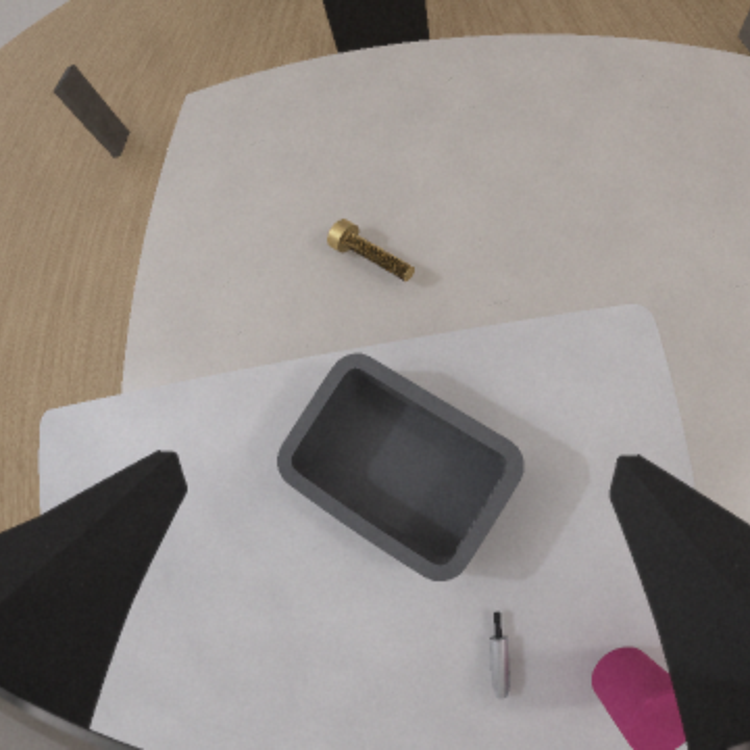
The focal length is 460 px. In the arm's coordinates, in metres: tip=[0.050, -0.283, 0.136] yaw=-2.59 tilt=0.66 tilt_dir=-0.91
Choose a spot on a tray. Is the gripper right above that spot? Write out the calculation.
Tray: pixel (401, 467)
Where the gripper would land if it went straight down: (432, 488)
Error right in the image ≈ -0.016 m
Error up in the image ≈ 0.011 m
Image right, in the arm's axes = (cos(yaw), sin(yaw)) = (cos(-2.59), sin(-2.59)) = (-0.852, -0.524)
Image up, in the arm's axes = (-sin(yaw), cos(yaw)) = (0.524, -0.852)
Move = error right × image right + error up × image up = -0.016 × (-0.852, -0.524) + 0.011 × (0.524, -0.852) = (0.019, -0.001) m
New position = tip + move = (0.050, -0.283) + (0.019, -0.001) = (0.069, -0.284) m
Length of the move = √(0.019² + (-0.001)²) = 0.019 m
Lined up (within 0.02 m)? 0.019 < 0.02, so yes
